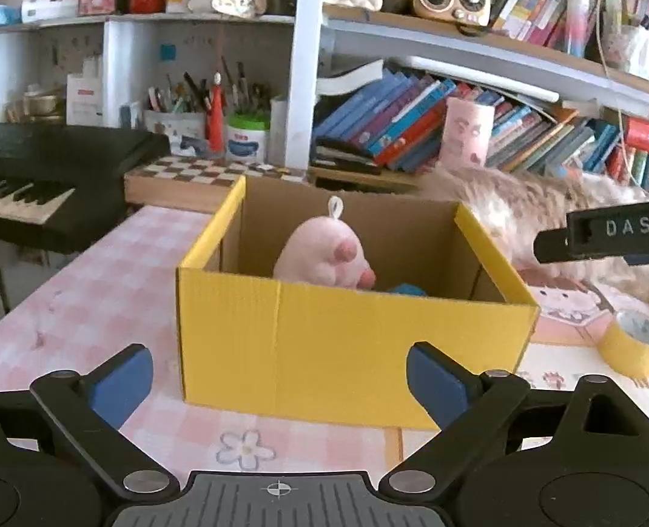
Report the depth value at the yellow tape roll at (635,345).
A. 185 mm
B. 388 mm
B
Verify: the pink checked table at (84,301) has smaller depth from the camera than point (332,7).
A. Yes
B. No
A
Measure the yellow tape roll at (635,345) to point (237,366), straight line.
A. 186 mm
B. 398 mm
B
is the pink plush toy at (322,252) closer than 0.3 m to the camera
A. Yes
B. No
B
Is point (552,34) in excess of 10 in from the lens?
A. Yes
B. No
A
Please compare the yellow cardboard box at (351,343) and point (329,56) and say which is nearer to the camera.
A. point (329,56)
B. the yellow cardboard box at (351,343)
B
